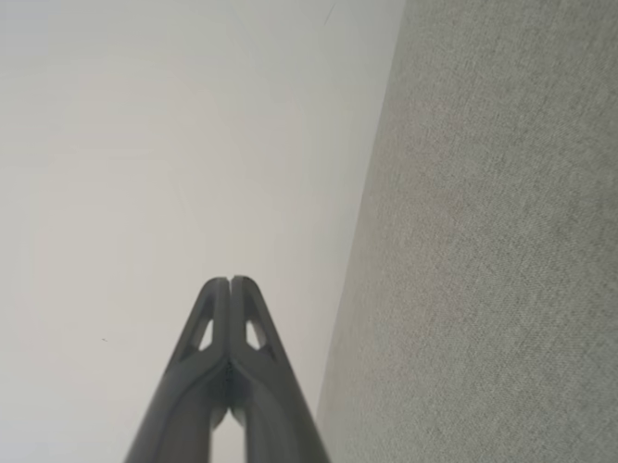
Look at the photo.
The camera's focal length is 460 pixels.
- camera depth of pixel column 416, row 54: 31.3cm
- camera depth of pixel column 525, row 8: 20.1cm
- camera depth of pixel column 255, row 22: 50.2cm
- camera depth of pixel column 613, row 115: 16.1cm
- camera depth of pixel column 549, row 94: 18.8cm
